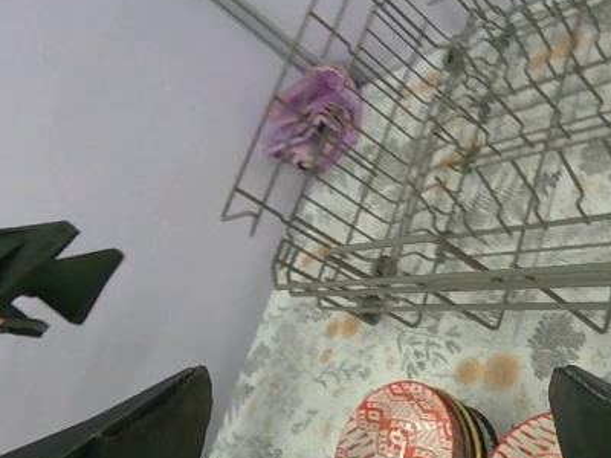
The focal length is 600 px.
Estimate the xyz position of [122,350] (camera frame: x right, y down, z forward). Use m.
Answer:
(-0.271, 0.183, 0.923)

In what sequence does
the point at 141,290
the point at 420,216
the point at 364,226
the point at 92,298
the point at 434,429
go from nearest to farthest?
the point at 434,429
the point at 92,298
the point at 420,216
the point at 364,226
the point at 141,290

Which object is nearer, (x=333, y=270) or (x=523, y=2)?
(x=523, y=2)

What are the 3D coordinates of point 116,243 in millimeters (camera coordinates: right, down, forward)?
(-279, 24, 938)

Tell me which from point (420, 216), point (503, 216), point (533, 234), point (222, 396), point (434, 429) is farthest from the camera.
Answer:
point (420, 216)

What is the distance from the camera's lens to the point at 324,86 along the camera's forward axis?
113.0 cm

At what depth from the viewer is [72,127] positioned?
92.6 centimetres

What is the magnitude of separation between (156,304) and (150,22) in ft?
1.46

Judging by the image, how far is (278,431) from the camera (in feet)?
2.59

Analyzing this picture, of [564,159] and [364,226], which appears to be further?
[364,226]

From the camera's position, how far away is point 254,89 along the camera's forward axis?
1.10 m

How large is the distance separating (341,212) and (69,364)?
451 mm

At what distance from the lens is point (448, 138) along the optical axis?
80.3cm

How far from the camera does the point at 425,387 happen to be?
17.46 inches

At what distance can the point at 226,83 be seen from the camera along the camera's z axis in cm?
107.1

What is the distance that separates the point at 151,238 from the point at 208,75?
293mm

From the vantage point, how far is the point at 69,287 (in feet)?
1.78

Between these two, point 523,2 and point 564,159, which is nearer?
point 564,159

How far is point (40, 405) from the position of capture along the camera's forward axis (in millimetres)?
854

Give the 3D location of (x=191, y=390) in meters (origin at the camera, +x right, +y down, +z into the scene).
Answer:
(-0.021, 0.030, 0.113)

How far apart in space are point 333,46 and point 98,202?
486 millimetres

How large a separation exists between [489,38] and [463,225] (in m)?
0.31

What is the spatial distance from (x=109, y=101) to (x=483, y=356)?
0.69 metres
